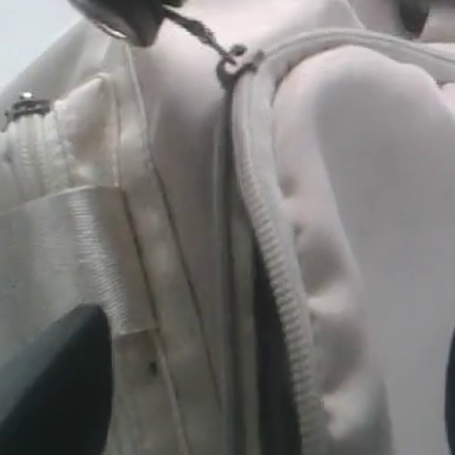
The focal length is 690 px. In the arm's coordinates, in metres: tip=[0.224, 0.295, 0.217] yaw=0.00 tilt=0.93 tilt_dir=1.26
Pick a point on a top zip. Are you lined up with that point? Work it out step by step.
Top zip: pixel (279, 270)
Going straight down, the gripper lands at: (198, 415)
Error right in the picture: about 0.001 m
Error up in the picture: about 0.019 m
Picture right, in the arm's axes = (cos(yaw), sin(yaw)) = (cos(0.00), sin(0.00)) = (1.000, 0.000)
Picture up, in the arm's axes = (-sin(yaw), cos(yaw)) = (0.000, 1.000)
Move = error right * picture right + error up * picture up = 0.001 * (1.000, 0.000) + 0.019 * (0.000, 1.000) = (0.001, 0.019) m
Target = tip + move = (0.224, 0.295) + (0.001, 0.019) = (0.225, 0.314) m
Length of the move = sqrt(0.001^2 + 0.019^2) = 0.019 m
Lined up (within 0.02 m)? 0.019 < 0.02, so yes
